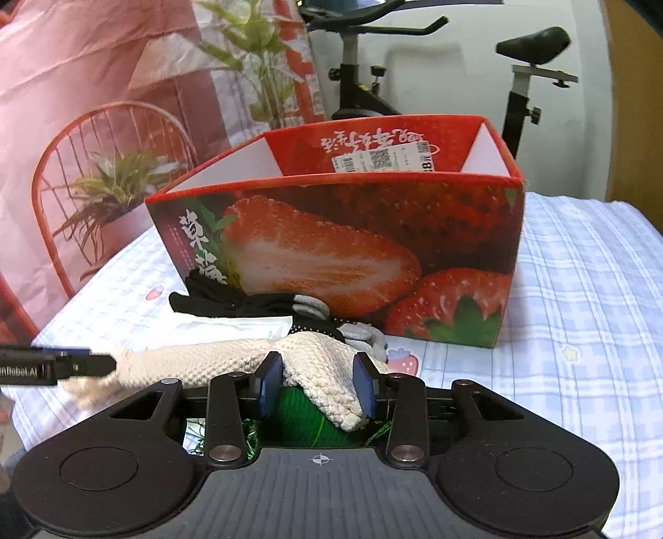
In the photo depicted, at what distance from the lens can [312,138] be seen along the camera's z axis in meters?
0.382

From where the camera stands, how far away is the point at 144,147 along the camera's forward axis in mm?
563

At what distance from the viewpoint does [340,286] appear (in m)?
0.222

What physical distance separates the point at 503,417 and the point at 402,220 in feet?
0.410

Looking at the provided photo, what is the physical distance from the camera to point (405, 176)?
150 mm

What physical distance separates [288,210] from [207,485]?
17.3 centimetres

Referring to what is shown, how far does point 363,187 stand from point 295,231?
6.0 centimetres

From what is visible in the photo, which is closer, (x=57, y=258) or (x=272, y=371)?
(x=272, y=371)

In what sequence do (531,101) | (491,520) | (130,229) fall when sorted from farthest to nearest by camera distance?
(531,101) → (130,229) → (491,520)

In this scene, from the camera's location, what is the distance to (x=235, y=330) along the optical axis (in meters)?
0.242

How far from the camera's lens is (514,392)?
0.544ft

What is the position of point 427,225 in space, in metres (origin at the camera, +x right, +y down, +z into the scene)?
(0.062, -0.036, 0.163)

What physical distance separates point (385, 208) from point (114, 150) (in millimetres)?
636

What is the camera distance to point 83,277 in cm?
53.9

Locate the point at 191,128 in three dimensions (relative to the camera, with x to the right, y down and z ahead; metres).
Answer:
(-0.305, -0.392, 0.637)

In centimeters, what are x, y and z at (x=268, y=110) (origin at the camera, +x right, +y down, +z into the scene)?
(-14.0, -52.2, 78.7)

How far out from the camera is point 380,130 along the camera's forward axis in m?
0.339

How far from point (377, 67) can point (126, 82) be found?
2.514 feet

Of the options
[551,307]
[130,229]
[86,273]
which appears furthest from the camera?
[130,229]

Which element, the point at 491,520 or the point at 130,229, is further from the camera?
the point at 130,229

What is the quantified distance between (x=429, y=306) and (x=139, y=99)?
70.9 centimetres

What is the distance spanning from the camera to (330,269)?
215 mm

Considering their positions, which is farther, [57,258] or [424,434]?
[57,258]
